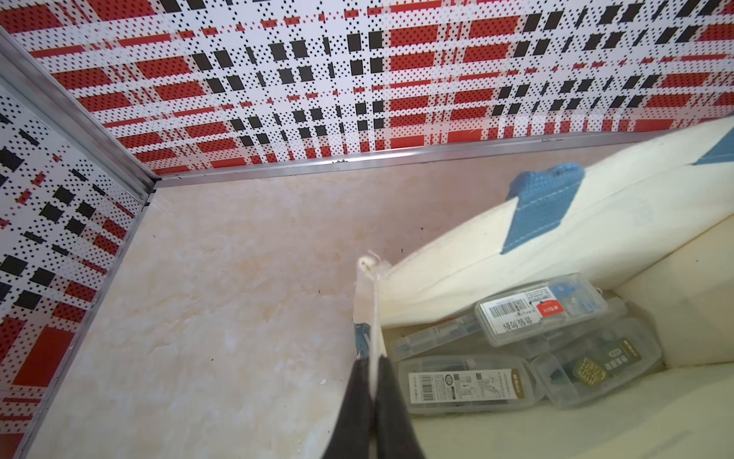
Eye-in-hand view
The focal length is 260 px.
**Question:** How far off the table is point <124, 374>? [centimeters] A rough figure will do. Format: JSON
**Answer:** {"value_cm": 0}

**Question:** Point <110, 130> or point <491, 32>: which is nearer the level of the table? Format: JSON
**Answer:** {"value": "point <110, 130>"}

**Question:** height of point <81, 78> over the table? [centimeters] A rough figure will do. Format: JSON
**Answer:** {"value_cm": 18}

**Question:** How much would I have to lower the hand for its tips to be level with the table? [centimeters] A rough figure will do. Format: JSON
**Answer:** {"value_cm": 24}

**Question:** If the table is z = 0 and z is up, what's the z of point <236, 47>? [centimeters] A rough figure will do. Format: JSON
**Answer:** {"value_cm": 19}

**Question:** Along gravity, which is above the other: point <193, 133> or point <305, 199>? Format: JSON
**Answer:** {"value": "point <193, 133>"}

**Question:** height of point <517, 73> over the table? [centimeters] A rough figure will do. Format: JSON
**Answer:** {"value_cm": 11}

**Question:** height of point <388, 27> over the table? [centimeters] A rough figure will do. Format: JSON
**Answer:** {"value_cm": 19}

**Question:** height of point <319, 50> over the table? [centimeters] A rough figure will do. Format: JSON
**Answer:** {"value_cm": 17}

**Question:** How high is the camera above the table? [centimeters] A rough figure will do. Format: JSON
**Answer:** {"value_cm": 34}

